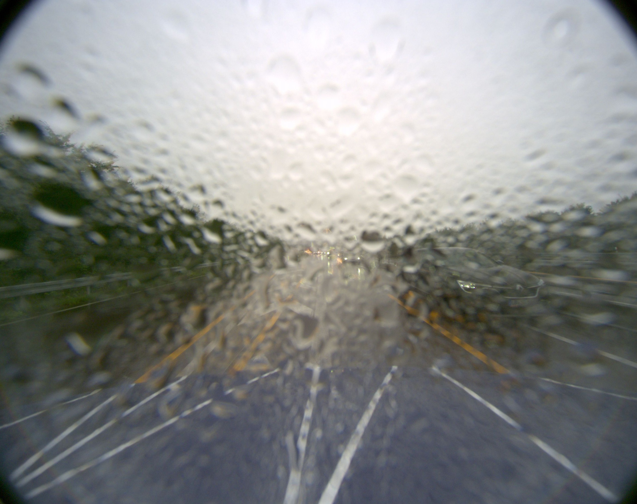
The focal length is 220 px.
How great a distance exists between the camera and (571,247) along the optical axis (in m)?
34.3

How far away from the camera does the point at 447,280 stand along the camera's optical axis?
17.1ft

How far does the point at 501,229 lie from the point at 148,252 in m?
62.3

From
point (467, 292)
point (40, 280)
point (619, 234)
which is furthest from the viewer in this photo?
point (619, 234)

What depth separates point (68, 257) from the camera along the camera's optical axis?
11.5m

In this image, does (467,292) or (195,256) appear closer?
(467,292)

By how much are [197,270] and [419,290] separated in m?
17.3

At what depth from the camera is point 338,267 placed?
68.9 feet

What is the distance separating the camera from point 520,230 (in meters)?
43.1

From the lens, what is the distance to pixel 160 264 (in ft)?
59.7

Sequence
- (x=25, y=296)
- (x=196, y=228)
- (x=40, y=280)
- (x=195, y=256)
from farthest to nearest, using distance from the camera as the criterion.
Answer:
(x=195, y=256) > (x=196, y=228) > (x=40, y=280) > (x=25, y=296)

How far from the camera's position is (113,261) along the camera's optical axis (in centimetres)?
1391

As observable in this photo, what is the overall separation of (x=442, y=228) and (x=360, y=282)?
7371cm

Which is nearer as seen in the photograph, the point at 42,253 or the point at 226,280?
the point at 42,253

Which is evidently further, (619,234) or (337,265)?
(619,234)

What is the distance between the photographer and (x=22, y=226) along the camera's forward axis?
9.14 metres

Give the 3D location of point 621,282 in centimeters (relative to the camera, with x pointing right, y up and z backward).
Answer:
(1218, -113, -902)

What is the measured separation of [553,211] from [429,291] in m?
51.9

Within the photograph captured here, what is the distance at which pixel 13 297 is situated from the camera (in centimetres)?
629

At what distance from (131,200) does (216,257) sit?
1452 cm

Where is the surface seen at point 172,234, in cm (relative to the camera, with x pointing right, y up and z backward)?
(-1302, 179, -1974)

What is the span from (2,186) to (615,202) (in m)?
57.2

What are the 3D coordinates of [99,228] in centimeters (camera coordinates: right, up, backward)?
(-1181, 139, -1197)
